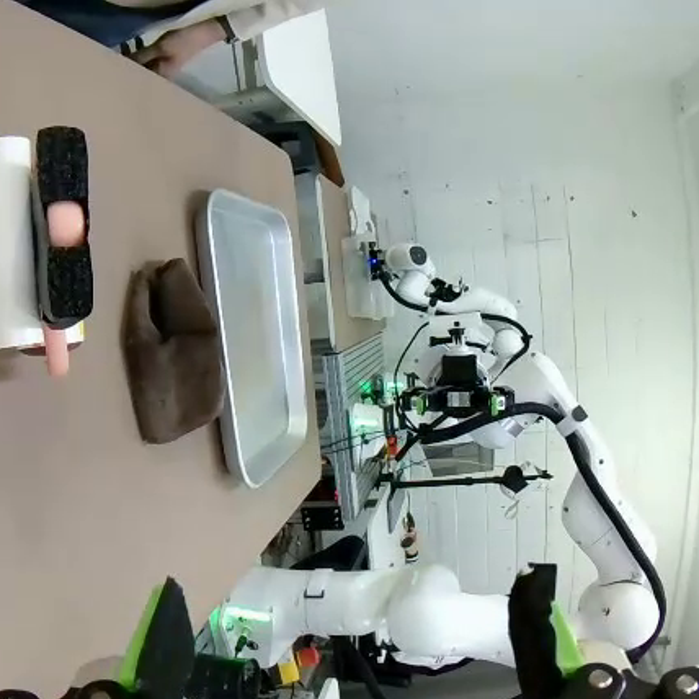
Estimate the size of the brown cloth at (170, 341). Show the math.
Real size ≈ 15.9 cm
Edges: (158, 265), (186, 433)
Size in pixels = √((186 - 158)² + (433 - 265)²) = 170 px
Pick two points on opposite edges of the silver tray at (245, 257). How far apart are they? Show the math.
Real size ≈ 36.6 cm
Edges: (240, 196), (267, 480)
Size in pixels = √((267 - 240)² + (480 - 196)²) = 285 px
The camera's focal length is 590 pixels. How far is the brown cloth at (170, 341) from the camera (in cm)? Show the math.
Depth = focal length × real size / size in pixels = 590 × 15.9 / 170 = 55.2 cm
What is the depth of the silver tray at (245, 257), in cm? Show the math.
Depth = focal length × real size / size in pixels = 590 × 36.6 / 285 = 75.8 cm
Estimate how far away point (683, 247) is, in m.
3.11
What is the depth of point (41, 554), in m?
0.39
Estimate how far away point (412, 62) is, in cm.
302.8
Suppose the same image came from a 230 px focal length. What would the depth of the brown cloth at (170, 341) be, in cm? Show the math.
Depth = focal length × real size / size in pixels = 230 × 15.9 / 170 = 21.5 cm
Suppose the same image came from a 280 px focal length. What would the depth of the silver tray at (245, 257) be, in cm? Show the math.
Depth = focal length × real size / size in pixels = 280 × 36.6 / 285 = 36.0 cm
